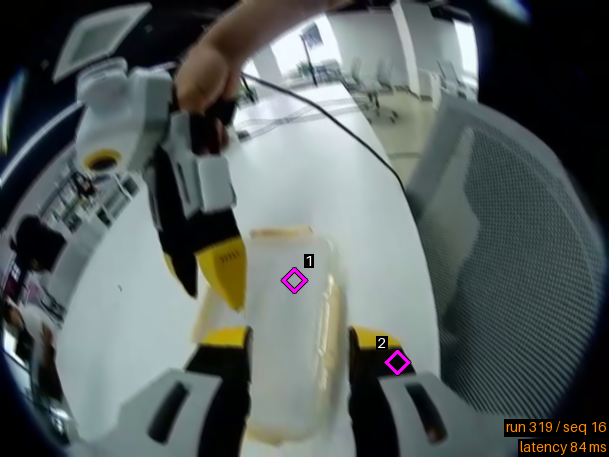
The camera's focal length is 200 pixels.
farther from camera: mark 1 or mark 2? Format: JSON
{"result": "mark 1"}

